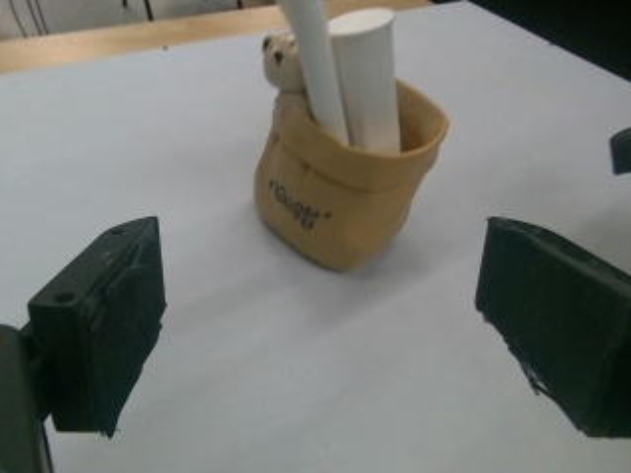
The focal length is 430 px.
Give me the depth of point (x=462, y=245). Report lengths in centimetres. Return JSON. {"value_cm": 26.0}
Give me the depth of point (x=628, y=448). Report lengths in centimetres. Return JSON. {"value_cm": 19.3}
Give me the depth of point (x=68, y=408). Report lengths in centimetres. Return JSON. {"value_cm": 6.6}
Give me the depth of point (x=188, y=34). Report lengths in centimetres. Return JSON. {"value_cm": 43.3}
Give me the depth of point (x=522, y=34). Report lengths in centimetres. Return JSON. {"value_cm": 51.0}
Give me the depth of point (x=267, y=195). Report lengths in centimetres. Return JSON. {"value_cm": 22.2}
